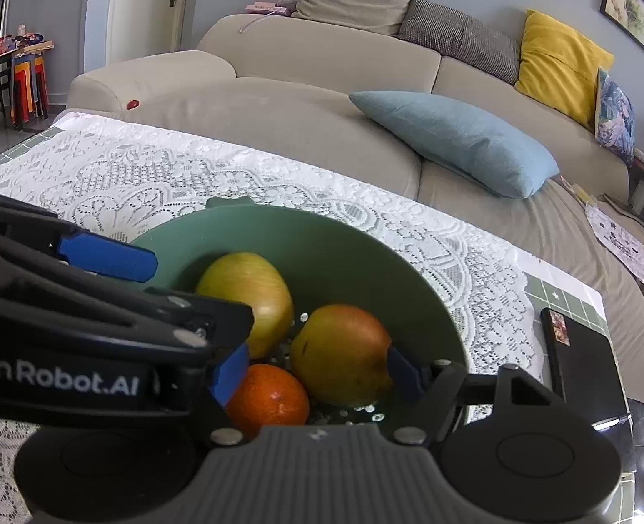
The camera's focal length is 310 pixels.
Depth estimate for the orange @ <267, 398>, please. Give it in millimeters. I'd estimate 130 mm.
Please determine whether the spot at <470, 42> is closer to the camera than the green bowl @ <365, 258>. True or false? false
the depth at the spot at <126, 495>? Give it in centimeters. About 3.4 cm from the camera.
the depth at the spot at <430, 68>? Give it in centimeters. 91.4 cm, roughly.
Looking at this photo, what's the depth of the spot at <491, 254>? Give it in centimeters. It's 38.2 cm away.
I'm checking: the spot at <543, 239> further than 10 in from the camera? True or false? true
